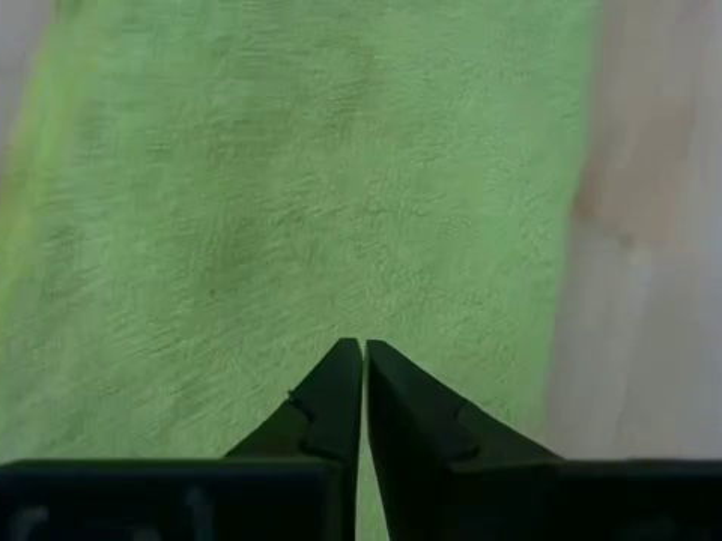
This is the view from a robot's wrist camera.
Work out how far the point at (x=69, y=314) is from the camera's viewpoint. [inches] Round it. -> About 5 in
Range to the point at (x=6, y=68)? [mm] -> About 116 mm
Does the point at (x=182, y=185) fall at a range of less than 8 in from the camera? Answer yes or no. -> Yes
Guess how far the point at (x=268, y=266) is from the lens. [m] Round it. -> About 0.13 m
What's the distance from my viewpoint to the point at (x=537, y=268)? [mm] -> About 161 mm
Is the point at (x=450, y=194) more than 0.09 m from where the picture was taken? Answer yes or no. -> Yes
